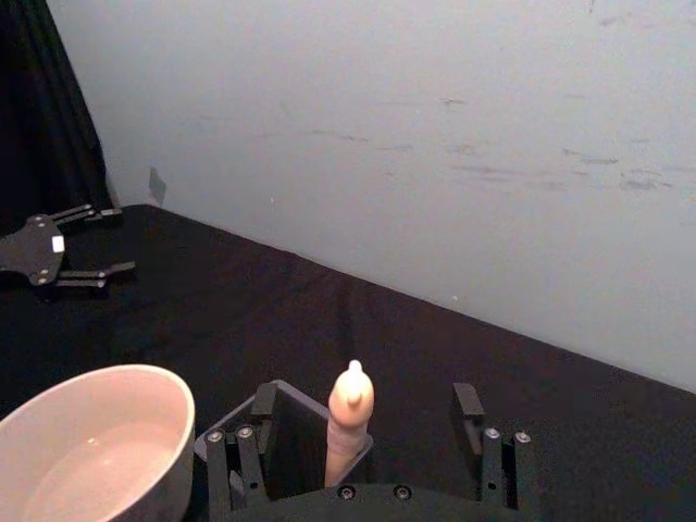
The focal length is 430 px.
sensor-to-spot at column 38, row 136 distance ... 86 cm
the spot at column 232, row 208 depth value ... 68 cm
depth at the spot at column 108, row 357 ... 43 cm
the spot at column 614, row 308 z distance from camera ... 37 cm
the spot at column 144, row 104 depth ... 73 cm
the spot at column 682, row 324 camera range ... 34 cm
